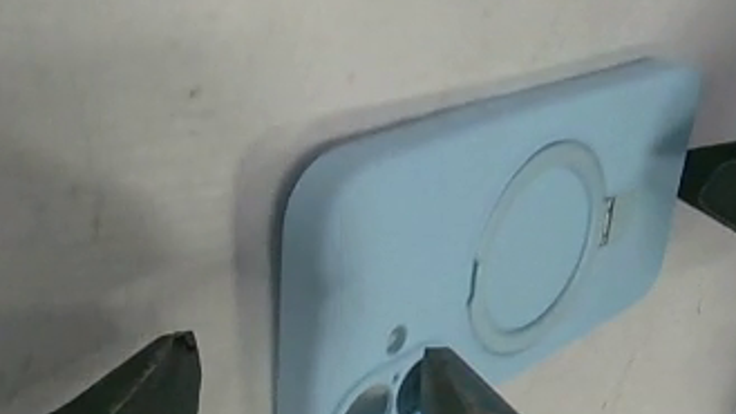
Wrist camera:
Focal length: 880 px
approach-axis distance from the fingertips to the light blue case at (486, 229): 5.1 centimeters
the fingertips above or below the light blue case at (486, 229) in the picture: below
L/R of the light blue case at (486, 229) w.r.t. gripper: right
